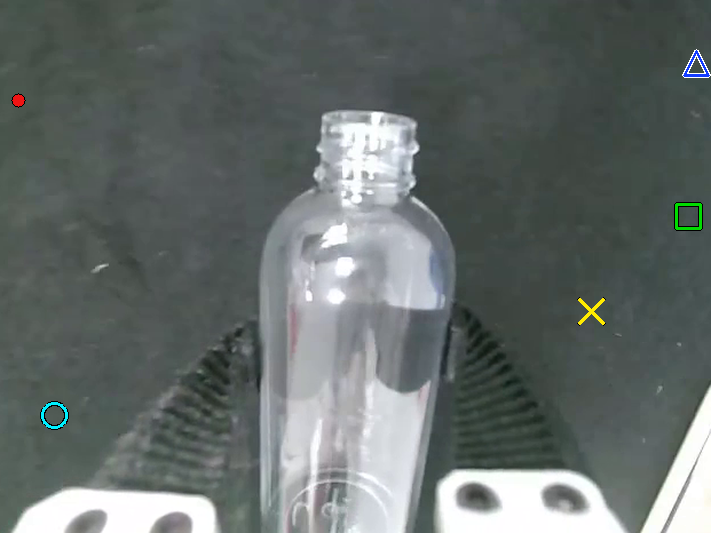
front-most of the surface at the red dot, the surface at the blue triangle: surface at the red dot
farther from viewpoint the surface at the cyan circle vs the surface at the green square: surface at the green square
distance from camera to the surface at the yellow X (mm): 165
